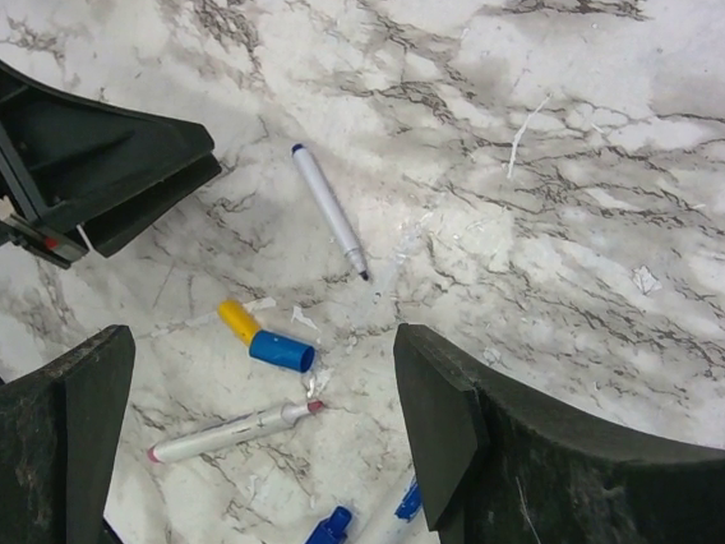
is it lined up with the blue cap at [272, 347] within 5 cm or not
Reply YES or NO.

NO

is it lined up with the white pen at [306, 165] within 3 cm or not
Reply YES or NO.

NO

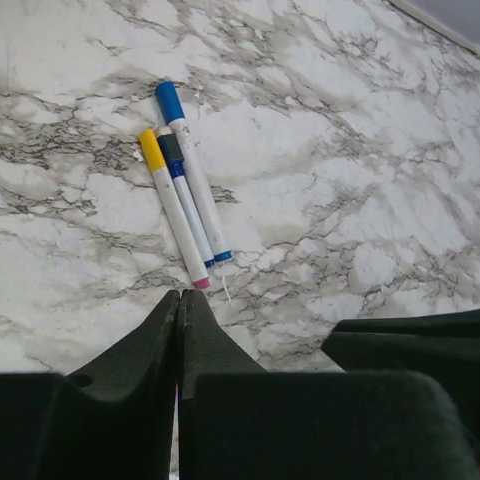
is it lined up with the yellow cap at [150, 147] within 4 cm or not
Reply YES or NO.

NO

